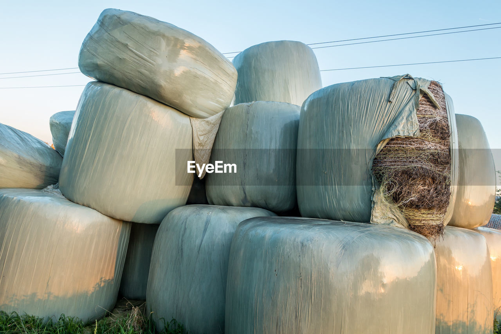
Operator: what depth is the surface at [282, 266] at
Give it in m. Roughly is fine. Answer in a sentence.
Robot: I'd say 2.8 meters.
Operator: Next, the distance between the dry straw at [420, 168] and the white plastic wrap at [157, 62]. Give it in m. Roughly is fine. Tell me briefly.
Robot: Straight line: 2.3 meters.
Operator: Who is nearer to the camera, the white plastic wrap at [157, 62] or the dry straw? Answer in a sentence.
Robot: The dry straw is in front.
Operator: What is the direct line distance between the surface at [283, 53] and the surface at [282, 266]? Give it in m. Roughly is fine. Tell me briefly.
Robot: approx 3.0 meters
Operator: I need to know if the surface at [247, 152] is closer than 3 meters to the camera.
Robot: No
